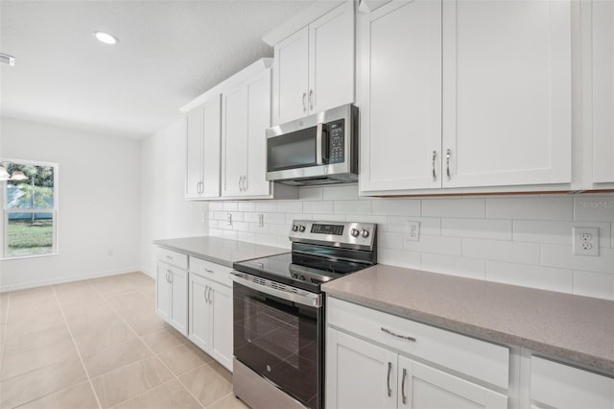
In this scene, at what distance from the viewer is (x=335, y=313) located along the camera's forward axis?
1.31m

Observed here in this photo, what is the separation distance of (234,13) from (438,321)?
2.08 m

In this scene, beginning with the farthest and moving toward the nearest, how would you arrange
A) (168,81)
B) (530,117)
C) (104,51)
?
(168,81), (104,51), (530,117)

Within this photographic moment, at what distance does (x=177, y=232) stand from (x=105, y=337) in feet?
5.60

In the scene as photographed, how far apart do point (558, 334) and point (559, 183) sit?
1.71ft

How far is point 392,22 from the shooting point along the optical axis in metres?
1.41

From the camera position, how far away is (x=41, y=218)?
4297 millimetres

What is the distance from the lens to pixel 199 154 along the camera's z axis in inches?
112

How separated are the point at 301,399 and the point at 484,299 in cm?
102

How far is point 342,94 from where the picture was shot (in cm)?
160

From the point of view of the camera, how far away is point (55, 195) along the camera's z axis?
4379 millimetres

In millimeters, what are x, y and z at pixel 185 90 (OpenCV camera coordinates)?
(-1321, -1238, 2998)

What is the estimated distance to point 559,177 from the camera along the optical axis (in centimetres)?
100

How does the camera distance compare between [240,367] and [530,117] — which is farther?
[240,367]

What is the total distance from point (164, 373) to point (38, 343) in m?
1.46

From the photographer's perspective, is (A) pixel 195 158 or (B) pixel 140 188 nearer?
(A) pixel 195 158

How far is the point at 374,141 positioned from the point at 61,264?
537 cm

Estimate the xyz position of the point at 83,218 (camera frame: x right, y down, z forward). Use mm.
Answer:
(-3743, 233, 4621)

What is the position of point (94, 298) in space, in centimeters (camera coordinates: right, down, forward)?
(-290, 128, 375)

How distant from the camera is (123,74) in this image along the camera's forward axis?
2605 mm

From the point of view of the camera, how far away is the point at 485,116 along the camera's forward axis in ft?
3.77

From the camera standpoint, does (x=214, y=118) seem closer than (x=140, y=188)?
Yes

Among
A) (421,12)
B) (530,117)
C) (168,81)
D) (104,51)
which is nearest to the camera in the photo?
(530,117)
